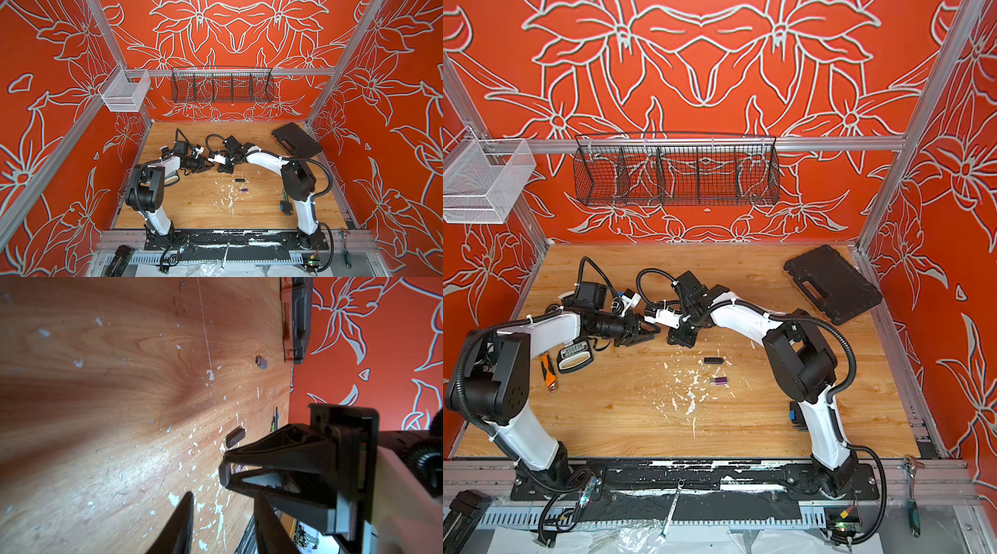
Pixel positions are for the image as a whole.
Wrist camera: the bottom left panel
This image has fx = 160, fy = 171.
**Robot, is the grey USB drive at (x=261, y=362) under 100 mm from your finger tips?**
Nope.

